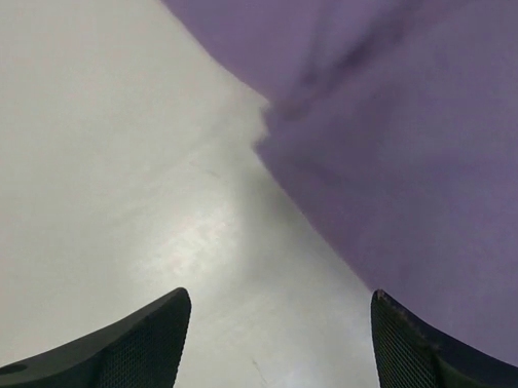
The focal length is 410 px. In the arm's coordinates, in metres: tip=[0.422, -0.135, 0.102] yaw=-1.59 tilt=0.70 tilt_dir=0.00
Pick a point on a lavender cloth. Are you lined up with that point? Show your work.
Lavender cloth: pixel (445, 138)
Going straight down, the gripper lands at: (286, 251)
Offset right in the image ≈ 0.081 m
Offset up in the image ≈ 0.064 m
Image right, in the arm's axes = (cos(yaw), sin(yaw)) = (cos(-1.59), sin(-1.59)) = (-0.019, -1.000)
Image up, in the arm's axes = (-sin(yaw), cos(yaw)) = (1.000, -0.019)
Move = offset right × image right + offset up × image up = 0.081 × (-0.019, -1.000) + 0.064 × (1.000, -0.019) = (0.062, -0.082) m
Goal = tip + move = (0.422, -0.135) + (0.062, -0.082) = (0.484, -0.217) m
Distance to move = √(0.062² + (-0.082)²) = 0.103 m
Lined up (within 0.02 m)? 0.103 ≥ 0.02, so no
